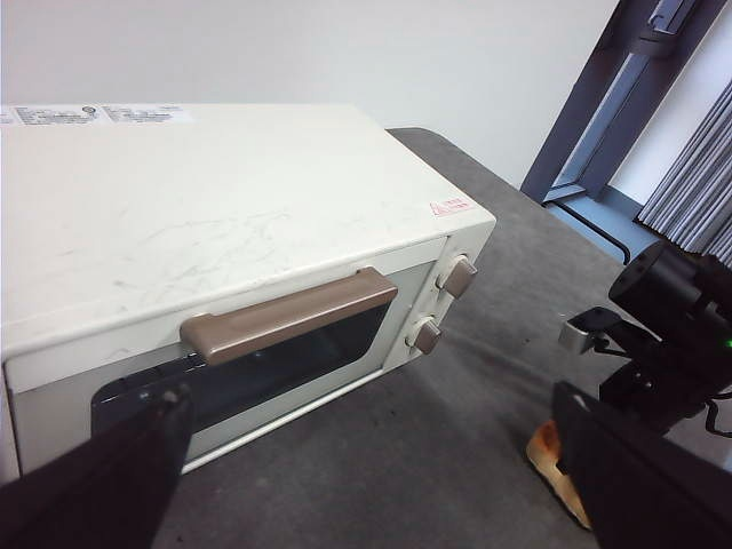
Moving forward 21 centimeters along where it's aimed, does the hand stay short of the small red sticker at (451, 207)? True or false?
true

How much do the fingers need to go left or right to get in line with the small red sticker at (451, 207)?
right: 6.2 centimeters

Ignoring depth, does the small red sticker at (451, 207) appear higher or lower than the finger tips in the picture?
higher

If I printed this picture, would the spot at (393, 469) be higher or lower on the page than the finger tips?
lower

